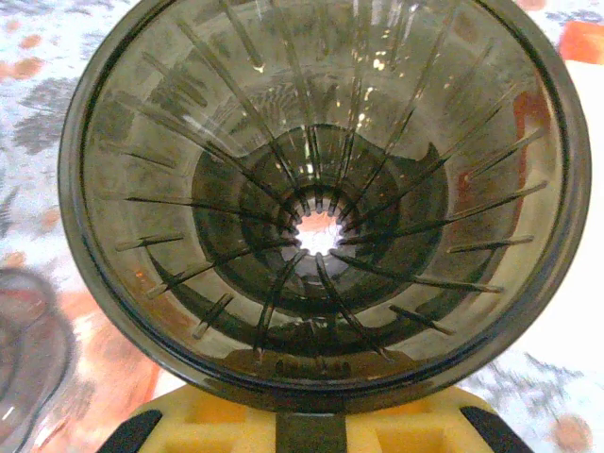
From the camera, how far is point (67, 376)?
24.8cm

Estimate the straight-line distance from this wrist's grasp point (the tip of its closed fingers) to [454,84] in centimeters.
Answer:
8.1

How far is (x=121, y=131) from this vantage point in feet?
0.283

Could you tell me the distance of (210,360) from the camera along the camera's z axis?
0.221 feet

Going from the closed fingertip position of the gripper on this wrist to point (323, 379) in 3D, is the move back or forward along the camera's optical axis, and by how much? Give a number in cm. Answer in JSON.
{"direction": "back", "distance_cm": 2.2}

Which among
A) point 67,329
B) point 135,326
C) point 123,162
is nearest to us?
point 135,326

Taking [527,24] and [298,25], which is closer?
[527,24]

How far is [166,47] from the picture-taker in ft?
0.296

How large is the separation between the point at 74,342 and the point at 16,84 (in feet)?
0.905

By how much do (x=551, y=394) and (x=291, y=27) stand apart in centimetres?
24.9

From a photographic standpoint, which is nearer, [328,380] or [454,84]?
[328,380]

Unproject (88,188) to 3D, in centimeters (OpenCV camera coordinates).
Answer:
(-4.4, -0.8, 7.4)

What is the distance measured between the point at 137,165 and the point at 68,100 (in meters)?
0.332

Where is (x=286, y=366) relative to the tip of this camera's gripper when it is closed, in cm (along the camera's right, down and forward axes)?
(-0.5, -0.5, -1.4)

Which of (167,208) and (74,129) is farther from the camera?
(167,208)

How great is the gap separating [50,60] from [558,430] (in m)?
0.524

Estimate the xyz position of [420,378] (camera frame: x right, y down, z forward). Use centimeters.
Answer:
(2.0, 2.6, 6.3)

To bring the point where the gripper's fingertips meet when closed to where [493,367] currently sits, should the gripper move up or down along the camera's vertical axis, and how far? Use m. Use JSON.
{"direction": "down", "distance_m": 0.053}

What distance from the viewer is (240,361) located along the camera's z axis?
74 mm

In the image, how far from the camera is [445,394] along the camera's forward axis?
2.66 inches

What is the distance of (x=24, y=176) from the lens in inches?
12.49

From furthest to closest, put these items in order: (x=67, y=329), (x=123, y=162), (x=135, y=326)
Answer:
(x=67, y=329)
(x=123, y=162)
(x=135, y=326)

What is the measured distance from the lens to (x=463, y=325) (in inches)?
2.79

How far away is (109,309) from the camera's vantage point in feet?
0.222

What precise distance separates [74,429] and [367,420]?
256 millimetres

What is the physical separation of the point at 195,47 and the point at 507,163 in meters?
0.083

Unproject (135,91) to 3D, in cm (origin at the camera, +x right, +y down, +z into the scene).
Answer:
(-4.1, -3.2, 8.7)
